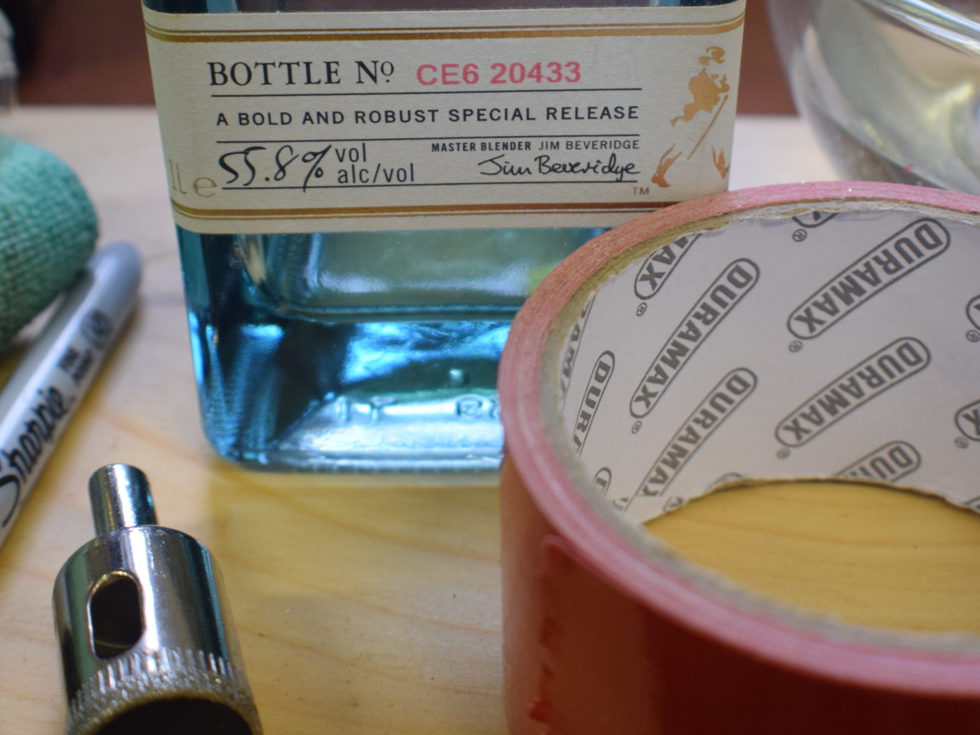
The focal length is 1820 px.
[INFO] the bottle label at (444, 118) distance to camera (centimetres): 21.0
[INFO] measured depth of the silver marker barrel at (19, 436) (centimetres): 22.6
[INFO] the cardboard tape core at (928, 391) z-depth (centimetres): 22.2
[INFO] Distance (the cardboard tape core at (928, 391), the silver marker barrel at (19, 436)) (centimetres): 11.2
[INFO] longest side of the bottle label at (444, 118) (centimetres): 6.6
